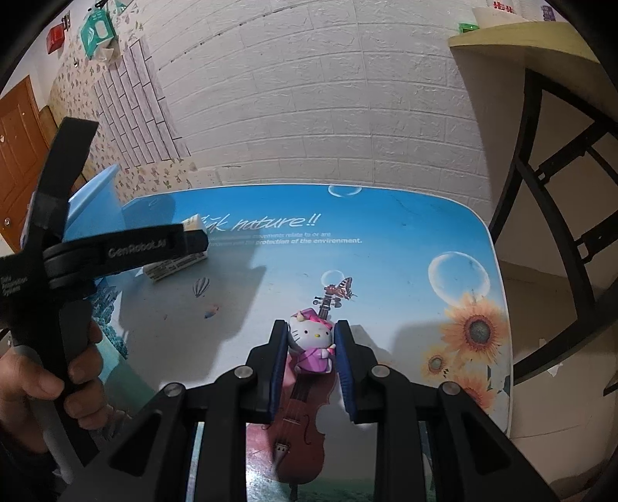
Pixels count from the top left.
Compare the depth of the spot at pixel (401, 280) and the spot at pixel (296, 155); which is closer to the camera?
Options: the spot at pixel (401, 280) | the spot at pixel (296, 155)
the spot at pixel (401, 280)
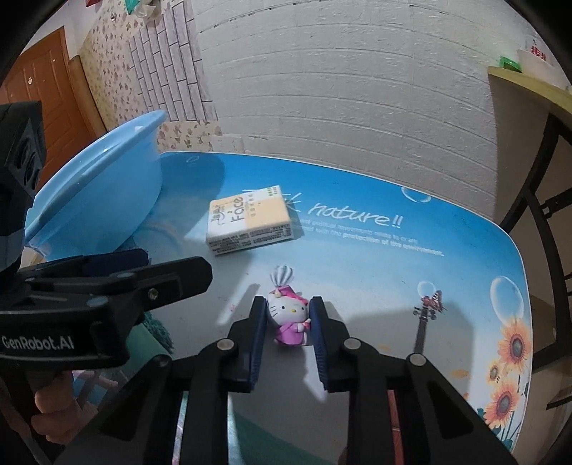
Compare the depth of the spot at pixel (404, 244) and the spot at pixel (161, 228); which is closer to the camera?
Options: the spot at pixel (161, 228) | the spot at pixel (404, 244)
the spot at pixel (404, 244)
